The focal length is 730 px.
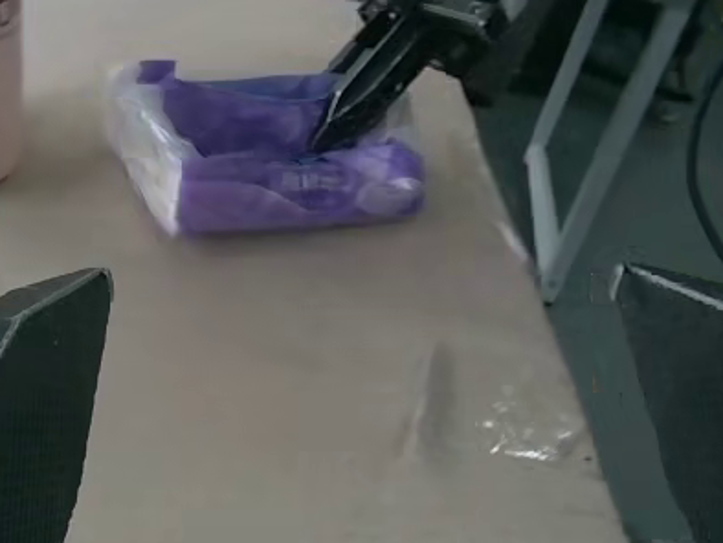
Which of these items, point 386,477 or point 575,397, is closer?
point 386,477

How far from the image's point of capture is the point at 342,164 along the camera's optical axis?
1.029ft

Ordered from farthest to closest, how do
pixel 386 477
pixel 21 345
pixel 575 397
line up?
1. pixel 575 397
2. pixel 386 477
3. pixel 21 345

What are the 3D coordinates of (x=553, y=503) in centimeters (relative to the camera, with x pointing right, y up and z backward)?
(5.7, -7.0, -22.4)

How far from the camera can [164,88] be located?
29.8 cm

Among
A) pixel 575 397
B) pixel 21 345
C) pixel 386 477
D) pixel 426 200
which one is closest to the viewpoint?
pixel 21 345

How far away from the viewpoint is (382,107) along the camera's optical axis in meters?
0.34

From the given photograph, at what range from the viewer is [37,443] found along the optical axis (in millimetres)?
72

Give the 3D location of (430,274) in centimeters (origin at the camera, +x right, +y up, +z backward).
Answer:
(2.8, -0.1, -30.4)

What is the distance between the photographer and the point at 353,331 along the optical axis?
0.867 feet

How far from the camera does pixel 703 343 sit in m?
0.09

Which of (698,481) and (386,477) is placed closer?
(698,481)

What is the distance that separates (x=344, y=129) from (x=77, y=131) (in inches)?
4.96

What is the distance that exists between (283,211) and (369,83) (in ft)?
0.28

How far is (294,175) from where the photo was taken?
29.5 cm

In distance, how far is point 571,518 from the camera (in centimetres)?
22.2

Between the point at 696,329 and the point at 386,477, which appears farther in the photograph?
the point at 386,477

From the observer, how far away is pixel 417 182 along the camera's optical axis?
1.053 ft

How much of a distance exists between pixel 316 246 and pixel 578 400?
0.382 feet

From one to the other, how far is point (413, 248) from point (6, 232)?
16.5 centimetres

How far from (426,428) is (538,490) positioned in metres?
0.04

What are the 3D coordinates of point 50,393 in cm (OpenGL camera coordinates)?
(-3.4, -1.3, -7.6)

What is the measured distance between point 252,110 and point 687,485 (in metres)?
0.27
